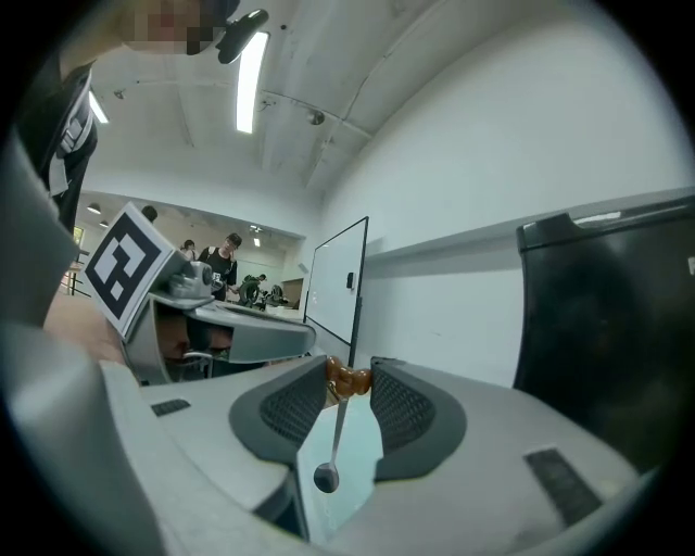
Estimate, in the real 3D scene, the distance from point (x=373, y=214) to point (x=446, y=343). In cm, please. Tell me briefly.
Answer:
The actual distance between point (x=373, y=214) and point (x=446, y=343) is close to 110.3 cm.
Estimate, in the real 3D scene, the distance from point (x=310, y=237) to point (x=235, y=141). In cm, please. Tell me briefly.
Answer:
The actual distance between point (x=310, y=237) and point (x=235, y=141) is close to 222.7 cm.
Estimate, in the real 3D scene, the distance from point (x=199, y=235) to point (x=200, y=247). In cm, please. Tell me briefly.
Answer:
The actual distance between point (x=199, y=235) and point (x=200, y=247) is close to 46.1 cm.
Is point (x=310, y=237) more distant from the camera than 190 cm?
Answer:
yes
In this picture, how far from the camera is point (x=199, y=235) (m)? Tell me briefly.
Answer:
Measured from the camera, point (x=199, y=235) is 4.734 m away.
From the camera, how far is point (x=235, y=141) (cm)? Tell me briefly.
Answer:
The camera sees point (x=235, y=141) at a depth of 201.2 cm.
